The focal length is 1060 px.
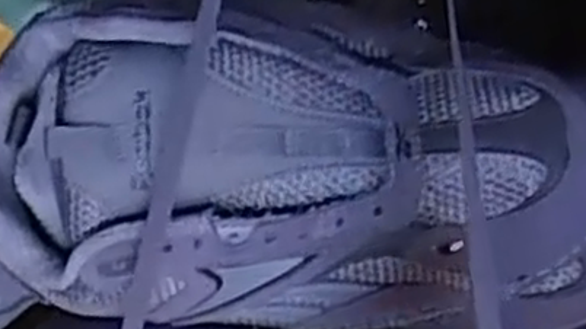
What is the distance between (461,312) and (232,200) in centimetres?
10.6

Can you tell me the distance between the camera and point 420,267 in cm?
38.9

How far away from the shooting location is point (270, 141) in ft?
1.203

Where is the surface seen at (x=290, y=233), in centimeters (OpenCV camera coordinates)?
(-0.1, 2.4, 36.8)

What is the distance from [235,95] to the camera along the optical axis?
1.189ft

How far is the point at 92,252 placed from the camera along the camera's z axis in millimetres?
360

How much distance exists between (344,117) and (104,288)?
105mm

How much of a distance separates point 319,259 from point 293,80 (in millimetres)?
65

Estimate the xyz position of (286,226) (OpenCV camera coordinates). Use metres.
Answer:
(-0.002, 0.022, 0.367)

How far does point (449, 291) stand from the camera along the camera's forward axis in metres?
0.397

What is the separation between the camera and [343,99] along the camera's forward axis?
14.90 inches

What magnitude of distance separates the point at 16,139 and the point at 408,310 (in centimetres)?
16.2

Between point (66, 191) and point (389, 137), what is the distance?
115 mm

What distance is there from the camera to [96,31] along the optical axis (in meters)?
0.367

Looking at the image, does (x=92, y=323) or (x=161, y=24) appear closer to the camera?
(x=161, y=24)

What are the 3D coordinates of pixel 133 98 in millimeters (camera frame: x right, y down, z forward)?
(-54, -22, 359)

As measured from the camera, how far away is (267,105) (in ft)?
1.203

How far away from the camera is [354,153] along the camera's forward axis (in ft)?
1.228

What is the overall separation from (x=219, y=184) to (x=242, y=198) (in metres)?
0.010
